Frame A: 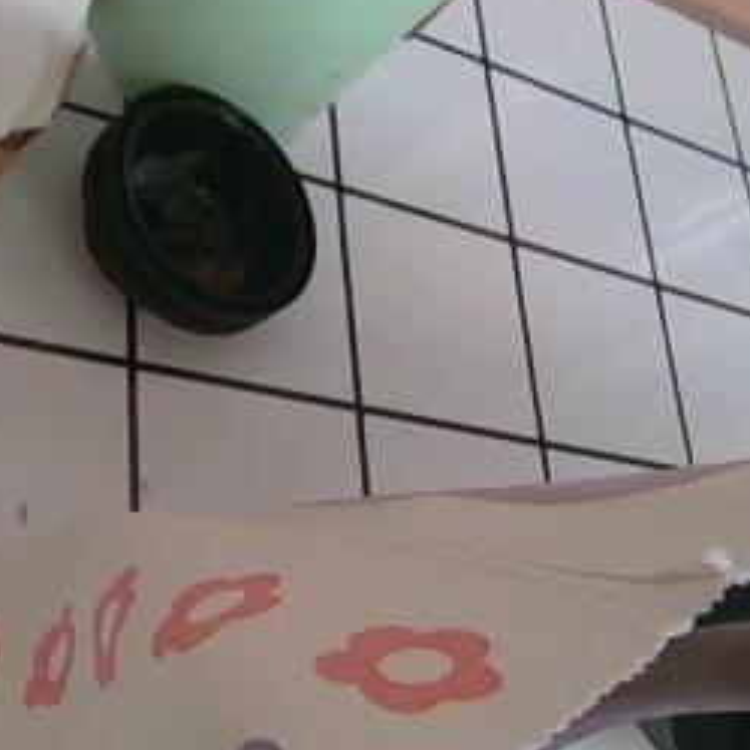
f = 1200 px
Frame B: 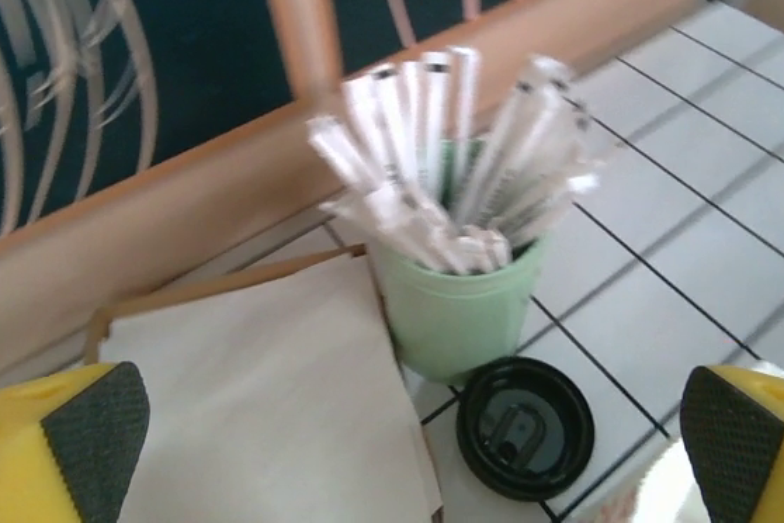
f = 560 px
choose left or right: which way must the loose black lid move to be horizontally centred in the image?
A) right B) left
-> B) left
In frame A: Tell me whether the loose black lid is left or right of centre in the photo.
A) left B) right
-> A) left
